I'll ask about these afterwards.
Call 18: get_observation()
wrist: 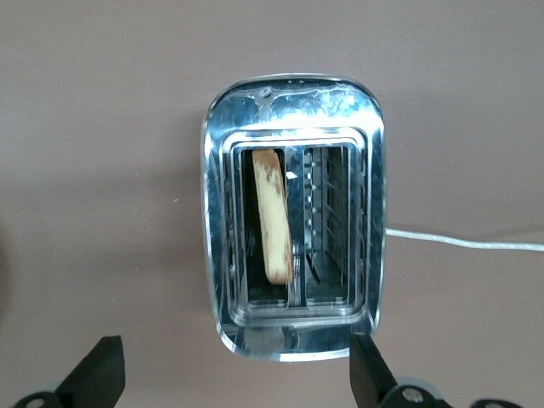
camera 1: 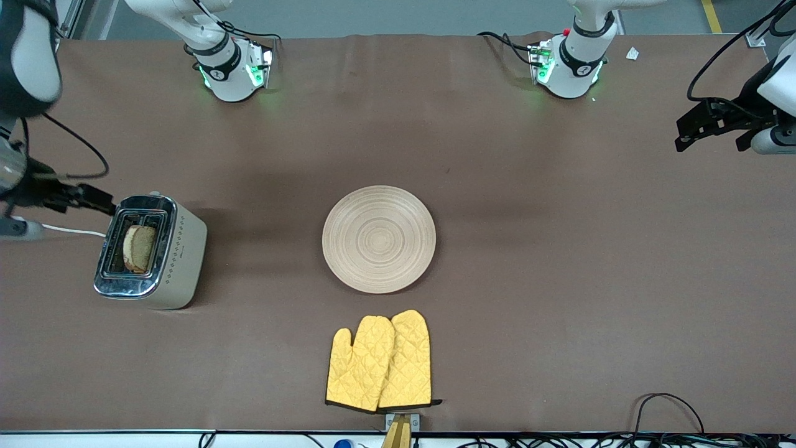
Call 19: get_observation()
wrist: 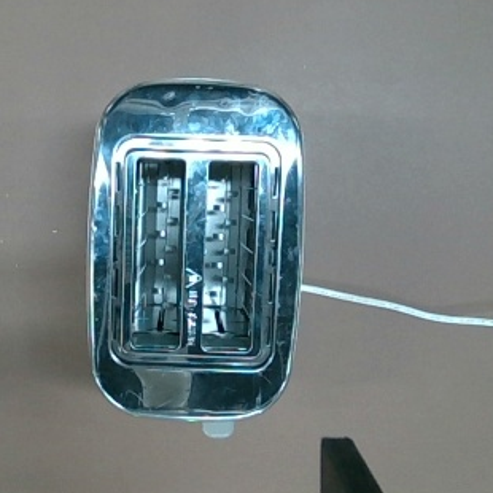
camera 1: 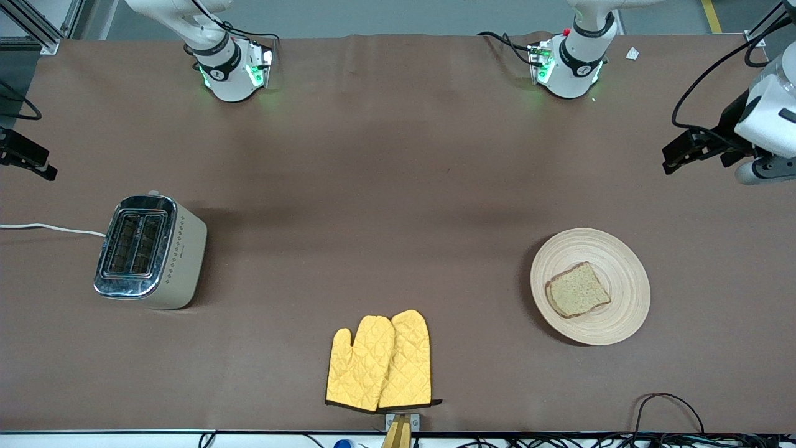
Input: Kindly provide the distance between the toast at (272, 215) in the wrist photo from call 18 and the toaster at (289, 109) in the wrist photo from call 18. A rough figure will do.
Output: 8 cm
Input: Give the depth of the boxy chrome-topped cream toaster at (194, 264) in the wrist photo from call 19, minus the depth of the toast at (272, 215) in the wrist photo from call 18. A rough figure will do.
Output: 15 cm
